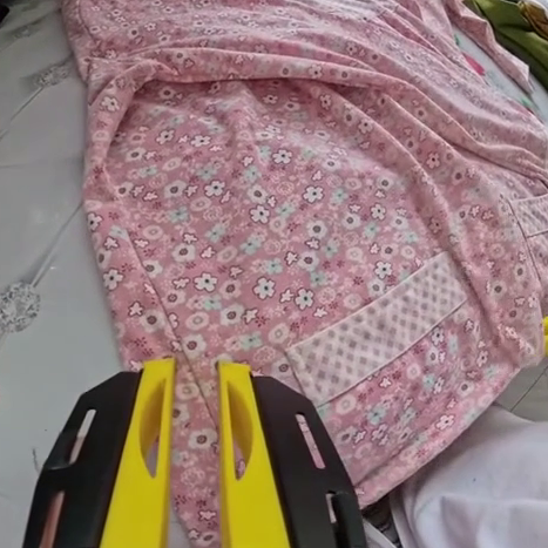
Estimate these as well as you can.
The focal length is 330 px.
Q1. Distance of the spot at pixel column 31, row 117 from the lens, in inches? A rough figure will do.
A1. 10

Q2. the depth at the spot at pixel column 324, row 407, in inches? A rough figure will do.
A2. 8

Q3. In the actual world, the spot at pixel column 404, row 373 is how far from the spot at pixel column 316, row 499, in inches? A rough figure will do.
A3. 7

Q4. Is the spot at pixel column 372, row 318 more remote from the camera than the spot at pixel column 245, row 69?
A4. no

Q5. From the camera's point of view, which is nearer: the spot at pixel column 316, row 499 or the spot at pixel column 162, row 279?
A5. spot at pixel column 316, row 499

Q6. Give the depth of the spot at pixel column 404, row 373 relative to the camera. Report lengths in inches. A rough figure will do.
A6. 9

Q7. Compute the norm of the vector from the spot at pixel column 372, row 318 to the spot at pixel column 162, row 279. Report lengths in inches. A rough figure will do.
A7. 6

